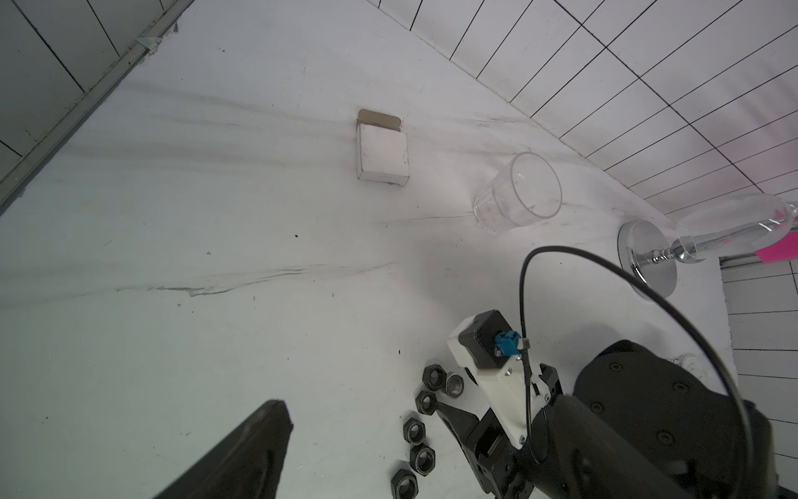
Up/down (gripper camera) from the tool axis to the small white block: up
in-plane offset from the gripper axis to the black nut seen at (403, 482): 0.007 metres left and 0.232 metres down
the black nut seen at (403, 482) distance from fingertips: 0.248 metres
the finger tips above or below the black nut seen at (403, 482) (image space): above
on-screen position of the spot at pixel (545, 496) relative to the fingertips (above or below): below
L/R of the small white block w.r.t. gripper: left
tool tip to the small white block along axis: 0.302 metres
